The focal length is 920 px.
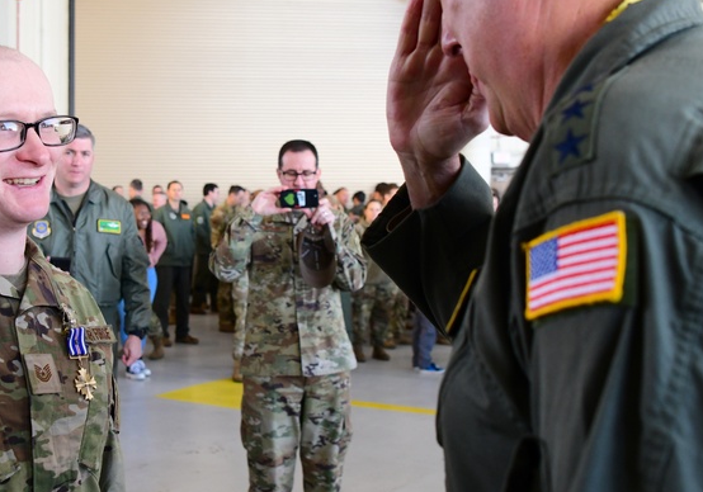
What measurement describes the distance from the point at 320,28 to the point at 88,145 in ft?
26.1

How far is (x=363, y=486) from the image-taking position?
216 inches

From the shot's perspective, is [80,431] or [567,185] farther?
[80,431]

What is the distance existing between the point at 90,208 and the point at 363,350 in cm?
572

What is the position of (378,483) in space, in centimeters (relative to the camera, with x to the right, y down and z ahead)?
(15, 139, 553)

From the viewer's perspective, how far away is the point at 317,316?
14.2 ft

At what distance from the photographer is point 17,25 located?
11.3 metres

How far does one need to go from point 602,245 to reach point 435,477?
16.8 ft

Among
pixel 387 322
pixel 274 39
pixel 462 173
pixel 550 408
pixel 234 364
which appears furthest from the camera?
pixel 274 39

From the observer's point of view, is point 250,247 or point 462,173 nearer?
point 462,173

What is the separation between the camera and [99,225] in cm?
511

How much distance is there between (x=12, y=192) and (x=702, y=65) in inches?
53.8

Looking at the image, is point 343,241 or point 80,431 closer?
point 80,431

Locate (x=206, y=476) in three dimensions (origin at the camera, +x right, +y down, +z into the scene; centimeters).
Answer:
(-88, 139, 559)

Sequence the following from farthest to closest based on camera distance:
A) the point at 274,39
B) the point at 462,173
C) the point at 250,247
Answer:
the point at 274,39 > the point at 250,247 > the point at 462,173

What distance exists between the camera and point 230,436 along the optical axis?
6545 millimetres

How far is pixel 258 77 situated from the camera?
1259 centimetres

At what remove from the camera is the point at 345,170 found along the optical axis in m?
12.9

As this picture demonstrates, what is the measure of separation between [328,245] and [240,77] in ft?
28.4

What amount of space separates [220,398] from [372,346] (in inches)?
130

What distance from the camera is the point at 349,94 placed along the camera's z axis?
12.8 metres

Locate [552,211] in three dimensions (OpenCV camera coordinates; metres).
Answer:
(0.17, -0.03, 0.82)

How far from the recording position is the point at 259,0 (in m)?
12.4
